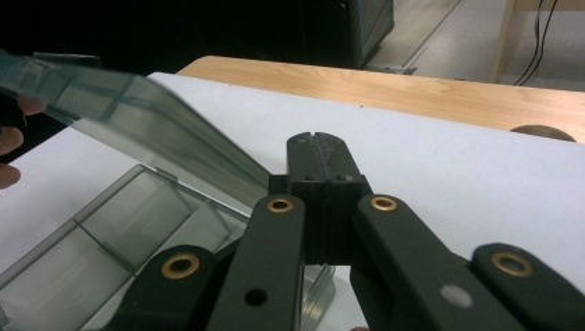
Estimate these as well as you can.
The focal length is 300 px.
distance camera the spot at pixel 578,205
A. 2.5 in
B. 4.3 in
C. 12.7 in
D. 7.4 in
D
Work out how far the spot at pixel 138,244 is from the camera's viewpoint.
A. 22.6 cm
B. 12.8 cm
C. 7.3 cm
A
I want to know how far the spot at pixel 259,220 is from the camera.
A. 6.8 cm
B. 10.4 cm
A
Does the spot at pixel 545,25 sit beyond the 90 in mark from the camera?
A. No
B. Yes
A
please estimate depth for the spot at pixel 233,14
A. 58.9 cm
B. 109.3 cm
B
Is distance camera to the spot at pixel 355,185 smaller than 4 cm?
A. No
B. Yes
A
